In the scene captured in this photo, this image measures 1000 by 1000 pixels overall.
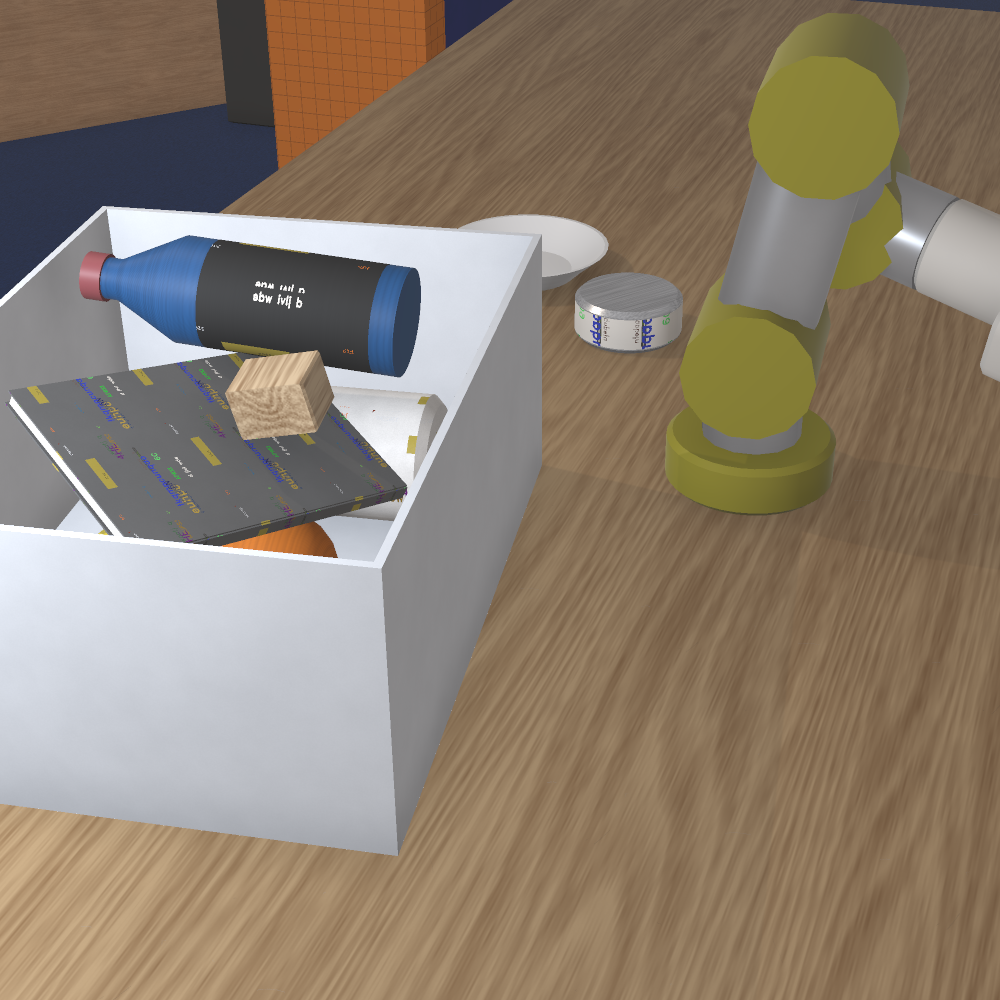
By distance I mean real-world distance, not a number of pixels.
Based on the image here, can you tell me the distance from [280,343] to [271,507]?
0.407 feet

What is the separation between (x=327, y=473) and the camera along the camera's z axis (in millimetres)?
1004

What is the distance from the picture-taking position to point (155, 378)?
3.294ft

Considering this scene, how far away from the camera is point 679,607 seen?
1.037m

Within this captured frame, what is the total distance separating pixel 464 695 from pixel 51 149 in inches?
114.13

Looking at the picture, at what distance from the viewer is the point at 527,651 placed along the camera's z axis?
100.0cm

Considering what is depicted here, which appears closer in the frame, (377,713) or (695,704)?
(377,713)

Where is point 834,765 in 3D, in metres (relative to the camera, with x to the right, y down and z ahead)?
(0.177, 0.140, 0.909)

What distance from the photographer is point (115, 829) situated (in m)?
0.873

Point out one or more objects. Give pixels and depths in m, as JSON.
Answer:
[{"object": "block", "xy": [280, 395], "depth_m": 0.972}, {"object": "can", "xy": [628, 312], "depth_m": 1.321}]

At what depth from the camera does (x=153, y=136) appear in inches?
143.58

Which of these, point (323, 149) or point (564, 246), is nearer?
point (564, 246)

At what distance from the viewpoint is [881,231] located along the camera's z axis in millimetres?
1112

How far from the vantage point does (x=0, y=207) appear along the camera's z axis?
3300 millimetres

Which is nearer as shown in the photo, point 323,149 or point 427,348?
point 427,348

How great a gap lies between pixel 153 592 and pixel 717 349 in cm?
43.2

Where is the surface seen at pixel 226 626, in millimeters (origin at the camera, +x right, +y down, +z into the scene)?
(-127, 59, 801)

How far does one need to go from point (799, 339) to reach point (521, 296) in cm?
17.5
